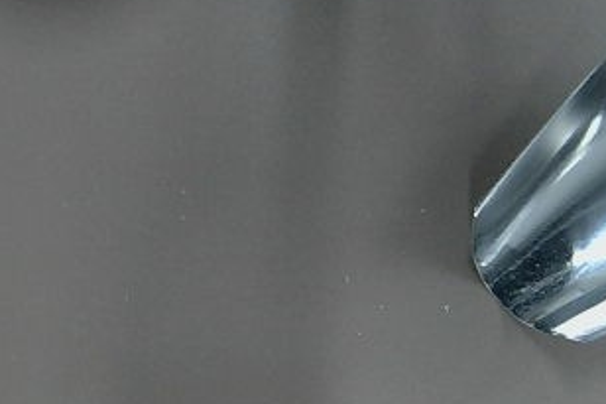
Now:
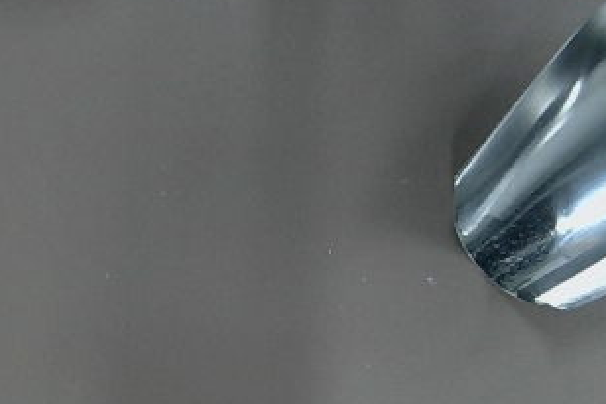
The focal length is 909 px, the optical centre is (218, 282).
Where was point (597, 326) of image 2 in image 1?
out of view
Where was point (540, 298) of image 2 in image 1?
[555, 329]
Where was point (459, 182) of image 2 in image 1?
[478, 213]
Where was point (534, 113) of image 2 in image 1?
[553, 146]
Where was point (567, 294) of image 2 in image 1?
[583, 326]
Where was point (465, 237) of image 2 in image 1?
[482, 267]
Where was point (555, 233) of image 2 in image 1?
[572, 265]
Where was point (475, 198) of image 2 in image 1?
[493, 229]
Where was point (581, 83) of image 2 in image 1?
[600, 118]
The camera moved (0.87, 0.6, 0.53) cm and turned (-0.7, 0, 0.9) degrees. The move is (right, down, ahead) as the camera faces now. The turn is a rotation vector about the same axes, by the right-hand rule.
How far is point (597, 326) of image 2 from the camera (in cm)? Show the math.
Match in image 1: out of view, so can't triangulate
Depth by eye ~ 37.1 cm
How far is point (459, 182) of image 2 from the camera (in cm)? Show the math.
Match in image 1: (478, 213)
Lens distortion: small
With the camera's turn undone = (478, 213) rotated by (0.7, 0, -0.9) degrees = (477, 198)
Parallax in x = 477 - 459 = 18 px
Pixels from centre = 477 - 218 = 259 px
Depth = (focal length * move right - pixels from centre * move ahead) / parallax = (909 * 0.87 - 259 * 0.53) / 18 = (790.83 - 137.27) / 18 = 653.56 / 18 = 36.3 cm
